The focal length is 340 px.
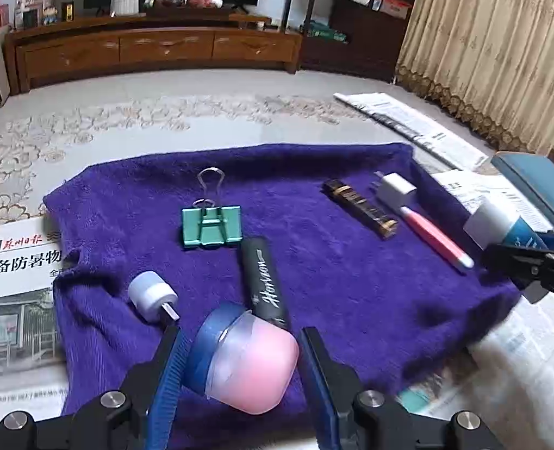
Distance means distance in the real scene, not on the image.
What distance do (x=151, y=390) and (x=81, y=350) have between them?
0.267ft

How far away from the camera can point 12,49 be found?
120.7 centimetres

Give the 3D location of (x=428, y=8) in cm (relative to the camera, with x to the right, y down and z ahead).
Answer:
(130.0, -181.1, 214.7)

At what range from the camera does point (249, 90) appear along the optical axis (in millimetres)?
1748

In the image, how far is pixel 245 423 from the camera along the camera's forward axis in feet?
0.41

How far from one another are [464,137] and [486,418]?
2.35m

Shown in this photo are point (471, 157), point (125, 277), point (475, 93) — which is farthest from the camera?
point (475, 93)

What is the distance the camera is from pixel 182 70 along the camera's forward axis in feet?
6.05

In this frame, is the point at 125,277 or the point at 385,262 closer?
the point at 125,277

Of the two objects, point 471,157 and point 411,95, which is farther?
point 411,95

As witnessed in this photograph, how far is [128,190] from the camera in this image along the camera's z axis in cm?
24.0

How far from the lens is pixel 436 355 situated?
17.6cm

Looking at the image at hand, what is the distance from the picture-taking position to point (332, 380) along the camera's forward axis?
8.2cm

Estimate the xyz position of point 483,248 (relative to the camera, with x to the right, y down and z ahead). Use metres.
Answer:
(0.140, 0.013, 0.195)

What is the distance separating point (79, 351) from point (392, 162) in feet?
1.13

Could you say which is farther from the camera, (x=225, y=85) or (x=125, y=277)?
(x=225, y=85)

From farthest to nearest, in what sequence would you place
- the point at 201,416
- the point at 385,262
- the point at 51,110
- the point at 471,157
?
the point at 51,110 > the point at 471,157 > the point at 385,262 > the point at 201,416

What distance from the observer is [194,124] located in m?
0.39

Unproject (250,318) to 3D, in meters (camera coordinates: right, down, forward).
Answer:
(-0.009, 0.032, 0.111)

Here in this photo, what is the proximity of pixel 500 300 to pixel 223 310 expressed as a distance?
22.1 cm

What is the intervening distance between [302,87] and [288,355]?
209.6 cm

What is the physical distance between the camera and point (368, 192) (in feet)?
1.10

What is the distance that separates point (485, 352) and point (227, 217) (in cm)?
23.1
